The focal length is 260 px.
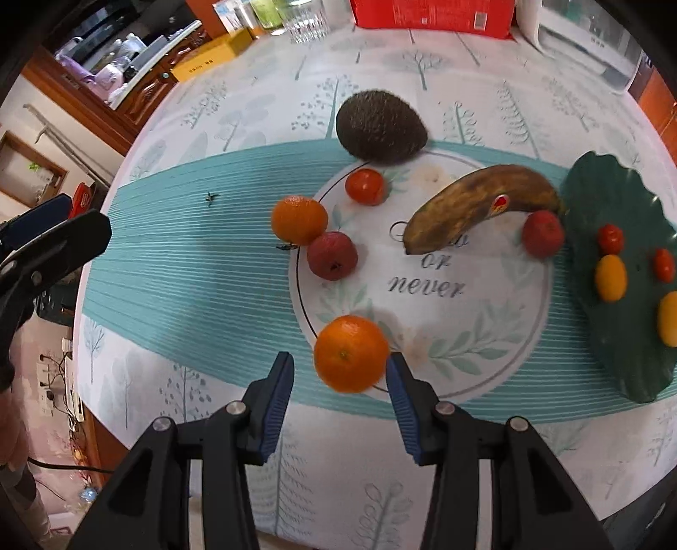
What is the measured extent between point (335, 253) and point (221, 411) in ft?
0.372

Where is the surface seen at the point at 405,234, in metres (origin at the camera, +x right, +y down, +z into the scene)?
(0.042, -0.037, 0.161)

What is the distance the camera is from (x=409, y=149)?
17.2 centimetres

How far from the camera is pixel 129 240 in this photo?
10.14 inches

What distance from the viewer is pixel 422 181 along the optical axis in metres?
0.186

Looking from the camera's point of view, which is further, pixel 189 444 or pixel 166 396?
pixel 166 396

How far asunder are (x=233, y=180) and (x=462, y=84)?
282 millimetres

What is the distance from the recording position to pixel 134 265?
9.59 inches

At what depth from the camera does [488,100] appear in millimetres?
192

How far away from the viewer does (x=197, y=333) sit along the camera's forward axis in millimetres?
201

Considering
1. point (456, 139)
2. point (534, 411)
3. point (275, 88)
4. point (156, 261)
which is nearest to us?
point (534, 411)

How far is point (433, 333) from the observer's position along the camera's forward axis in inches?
6.36

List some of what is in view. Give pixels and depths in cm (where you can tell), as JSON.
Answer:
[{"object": "tomato", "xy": [365, 186], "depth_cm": 17.2}, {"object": "brown banana", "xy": [478, 207], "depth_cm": 14.5}, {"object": "green leaf dish", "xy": [614, 203]}, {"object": "dark avocado", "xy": [381, 127], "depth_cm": 15.2}]

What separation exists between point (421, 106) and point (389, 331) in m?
0.225

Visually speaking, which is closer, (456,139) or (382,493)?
(382,493)

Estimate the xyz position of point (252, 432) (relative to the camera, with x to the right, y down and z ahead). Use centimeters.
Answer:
(-2.8, 4.5, 7.0)

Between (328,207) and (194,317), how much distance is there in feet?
0.499

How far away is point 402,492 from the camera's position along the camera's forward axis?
0.140 meters
